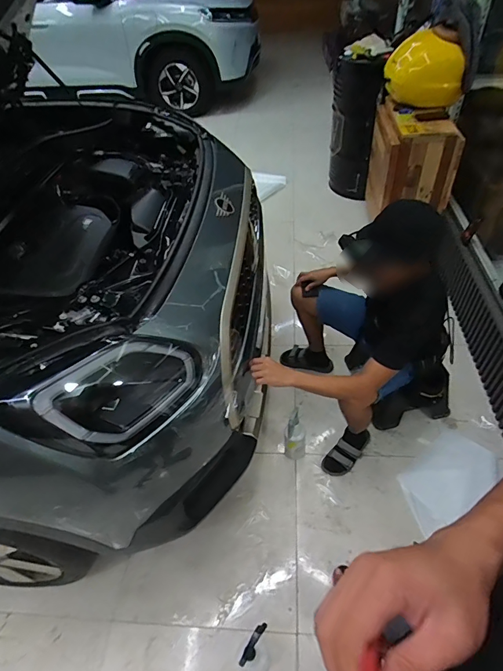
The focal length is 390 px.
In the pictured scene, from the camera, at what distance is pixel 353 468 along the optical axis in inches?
59.85

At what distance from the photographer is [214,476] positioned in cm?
128.4

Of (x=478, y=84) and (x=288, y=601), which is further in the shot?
(x=478, y=84)

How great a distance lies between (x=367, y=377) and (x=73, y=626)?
124.4 centimetres

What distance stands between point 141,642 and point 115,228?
4.328ft

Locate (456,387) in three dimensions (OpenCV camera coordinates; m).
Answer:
(0.857, 0.219, 1.651)

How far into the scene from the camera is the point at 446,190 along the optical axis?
6.648ft

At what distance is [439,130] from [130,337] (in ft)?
5.884

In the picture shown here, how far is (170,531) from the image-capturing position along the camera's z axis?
3.748 feet

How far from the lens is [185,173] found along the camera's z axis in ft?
5.275

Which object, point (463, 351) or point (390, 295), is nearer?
point (390, 295)

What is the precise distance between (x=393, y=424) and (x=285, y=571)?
2.269 ft

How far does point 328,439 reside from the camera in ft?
5.418

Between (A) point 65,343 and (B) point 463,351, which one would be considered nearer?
(A) point 65,343

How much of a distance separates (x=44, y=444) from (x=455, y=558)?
74.2 cm

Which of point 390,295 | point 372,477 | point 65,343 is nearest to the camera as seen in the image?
point 65,343

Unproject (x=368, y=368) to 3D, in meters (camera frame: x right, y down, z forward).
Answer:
(0.332, 0.093, 1.122)

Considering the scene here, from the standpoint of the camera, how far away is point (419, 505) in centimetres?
138.8

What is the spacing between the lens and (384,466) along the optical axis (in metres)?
1.532

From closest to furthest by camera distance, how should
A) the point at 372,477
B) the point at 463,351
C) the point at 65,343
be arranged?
1. the point at 65,343
2. the point at 372,477
3. the point at 463,351

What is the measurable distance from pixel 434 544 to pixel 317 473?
4.239 ft

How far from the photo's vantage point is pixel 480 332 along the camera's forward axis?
68.61 inches

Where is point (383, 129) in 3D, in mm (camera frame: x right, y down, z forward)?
(744, -1163, 2228)
